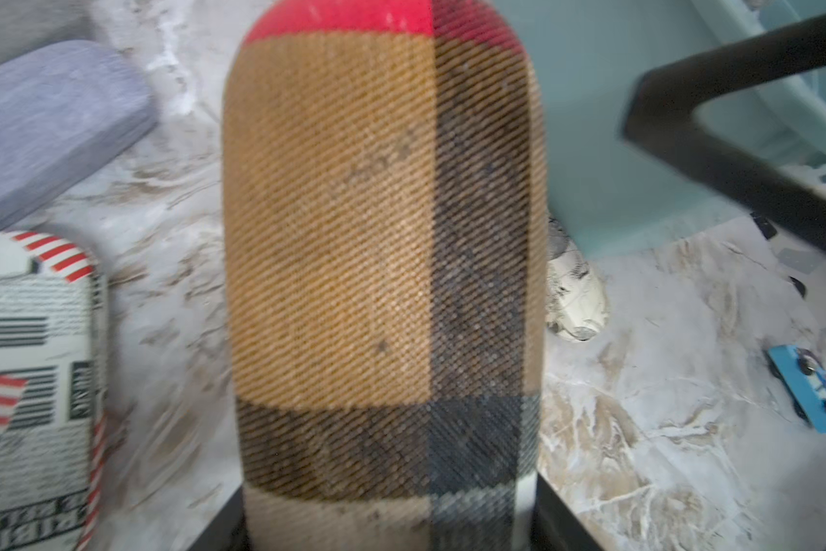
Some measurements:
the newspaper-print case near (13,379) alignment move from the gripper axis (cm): left: 18, down: 2
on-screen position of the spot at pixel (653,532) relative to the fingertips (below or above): below
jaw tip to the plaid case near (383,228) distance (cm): 7
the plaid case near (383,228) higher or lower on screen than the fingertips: higher
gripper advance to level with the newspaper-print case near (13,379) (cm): 5
